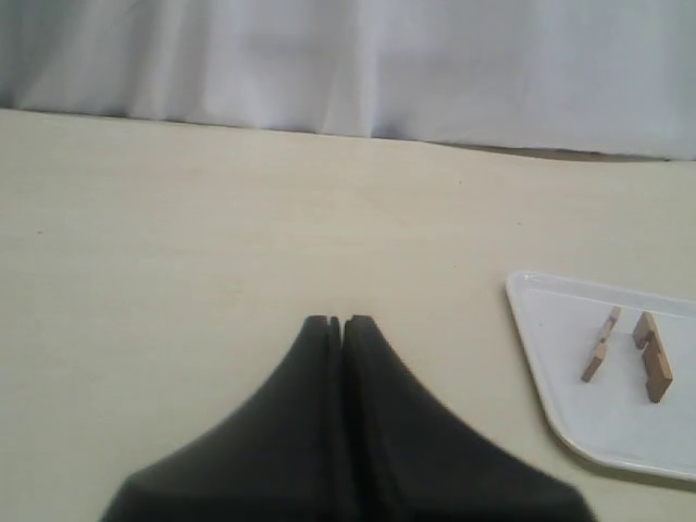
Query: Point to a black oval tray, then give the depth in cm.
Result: This photo doesn't show any black oval tray.
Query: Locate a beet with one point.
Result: I can't answer that: there isn't a beet in the photo.
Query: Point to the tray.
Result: column 567, row 401
